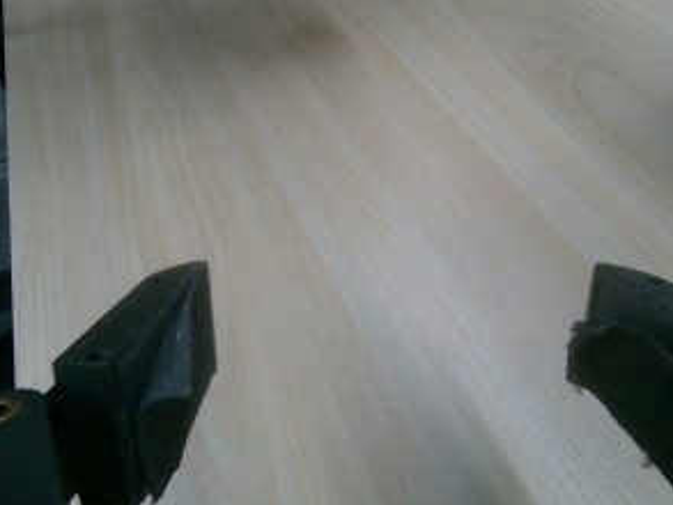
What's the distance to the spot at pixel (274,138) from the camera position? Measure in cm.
It's 22.3 cm away.
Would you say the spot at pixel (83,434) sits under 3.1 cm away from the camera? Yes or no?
no
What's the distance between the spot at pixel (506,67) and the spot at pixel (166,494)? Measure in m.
It comes to 0.223 m.
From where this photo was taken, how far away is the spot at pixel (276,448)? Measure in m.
About 0.143 m from the camera.
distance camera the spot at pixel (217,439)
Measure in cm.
Approximately 14.7 cm.
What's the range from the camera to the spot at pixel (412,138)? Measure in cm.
Looks like 21.3 cm.
